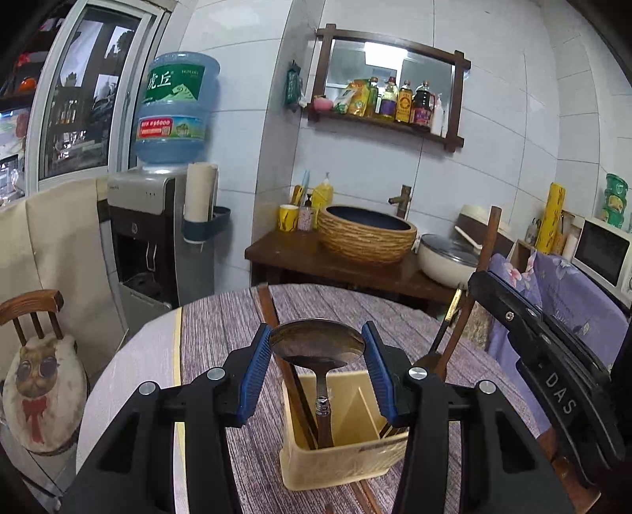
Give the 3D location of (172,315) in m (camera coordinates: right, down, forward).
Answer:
(-0.288, 0.098, 0.414)

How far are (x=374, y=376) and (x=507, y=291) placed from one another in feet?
0.300

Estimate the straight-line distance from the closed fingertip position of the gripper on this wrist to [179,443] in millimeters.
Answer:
261

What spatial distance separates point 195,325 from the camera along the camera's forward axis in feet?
1.342

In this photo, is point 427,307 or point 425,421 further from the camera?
point 427,307

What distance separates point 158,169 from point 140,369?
0.593m

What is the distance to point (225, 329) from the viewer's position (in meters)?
0.422

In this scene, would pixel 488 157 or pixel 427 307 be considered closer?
pixel 427 307

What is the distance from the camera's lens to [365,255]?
30.65 inches

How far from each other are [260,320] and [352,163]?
0.876 m

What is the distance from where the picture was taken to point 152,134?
0.515 meters

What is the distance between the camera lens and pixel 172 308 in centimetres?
71.0

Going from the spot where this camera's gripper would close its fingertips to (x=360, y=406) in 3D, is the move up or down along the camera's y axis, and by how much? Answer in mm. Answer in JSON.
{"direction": "down", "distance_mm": 92}

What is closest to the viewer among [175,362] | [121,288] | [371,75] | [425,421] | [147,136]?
[425,421]

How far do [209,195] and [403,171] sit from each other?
852mm

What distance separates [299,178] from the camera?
3.688 ft

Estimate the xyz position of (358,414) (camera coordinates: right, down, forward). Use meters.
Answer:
(0.038, 0.136, 0.189)

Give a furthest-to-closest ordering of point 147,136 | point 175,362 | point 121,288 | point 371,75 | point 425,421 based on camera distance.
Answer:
point 371,75, point 121,288, point 147,136, point 175,362, point 425,421

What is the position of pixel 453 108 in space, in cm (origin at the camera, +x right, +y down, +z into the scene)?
(63.6, -73.4, 82.0)

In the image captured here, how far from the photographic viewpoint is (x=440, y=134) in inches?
33.67

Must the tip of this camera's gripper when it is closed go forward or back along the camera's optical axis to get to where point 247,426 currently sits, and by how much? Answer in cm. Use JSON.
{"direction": "forward", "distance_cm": 12.6}

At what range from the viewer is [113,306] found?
27.71 inches

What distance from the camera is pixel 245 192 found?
0.793m

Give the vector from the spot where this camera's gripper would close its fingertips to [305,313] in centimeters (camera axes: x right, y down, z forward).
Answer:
(-2.4, 6.8, 38.8)

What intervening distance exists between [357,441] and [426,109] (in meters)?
1.115

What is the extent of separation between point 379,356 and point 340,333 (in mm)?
28

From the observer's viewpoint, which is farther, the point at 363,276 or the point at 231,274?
the point at 231,274
